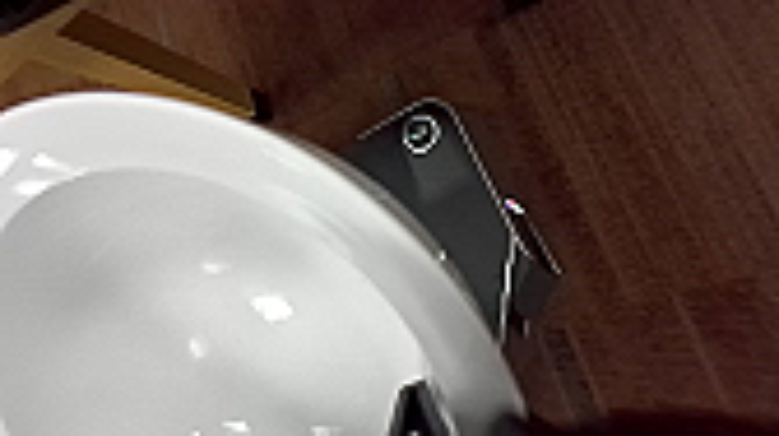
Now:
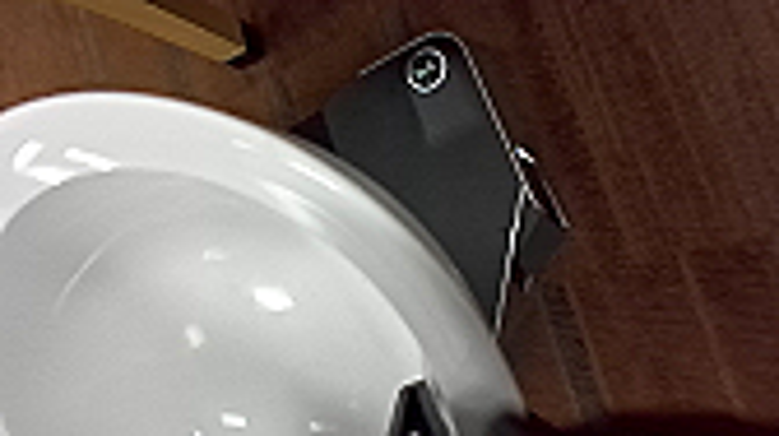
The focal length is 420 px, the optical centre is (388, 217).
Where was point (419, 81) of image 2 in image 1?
[414, 142]
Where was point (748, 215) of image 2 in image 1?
[733, 255]
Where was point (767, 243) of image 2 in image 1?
[755, 281]
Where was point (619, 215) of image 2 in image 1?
[611, 259]
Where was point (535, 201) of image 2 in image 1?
[526, 251]
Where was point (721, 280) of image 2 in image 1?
[715, 319]
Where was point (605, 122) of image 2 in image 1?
[590, 172]
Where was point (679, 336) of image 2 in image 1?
[680, 376]
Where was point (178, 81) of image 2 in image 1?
hidden
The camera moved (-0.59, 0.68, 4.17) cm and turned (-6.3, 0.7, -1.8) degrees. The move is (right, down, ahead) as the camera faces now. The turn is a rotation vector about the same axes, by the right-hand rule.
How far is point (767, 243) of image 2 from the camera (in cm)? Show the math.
Same point in image 1: (755, 281)
Lens distortion: small
Without the rotation = (755, 281) rotated by (6.3, -0.7, 1.8) degrees = (740, 245)
Shift in x = 740 - 767 = -27 px
Pixels from centre = 740 - 388 = 352 px
Depth = (focal length · move right - pixels from centre · move ahead) / shift = (420 · (-0.59) - 352 · 4.17) / (-27) = (-247.8 - 1467.84) / (-27) = -1715.64 / (-27) = 63.5 cm
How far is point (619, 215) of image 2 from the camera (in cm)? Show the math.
Same point in image 1: (611, 259)
Lens distortion: small
Without the rotation = (611, 259) rotated by (6.3, -0.7, 1.8) degrees = (603, 219)
Shift in x = 603 - 619 = -16 px
Pixels from centre = 603 - 388 = 215 px
Depth = (focal length · move right - pixels from centre · move ahead) / shift = (420 · (-0.59) - 215 · 4.17) / (-16) = (-247.8 - 896.55) / (-16) = -1144.35 / (-16) = 71.5 cm
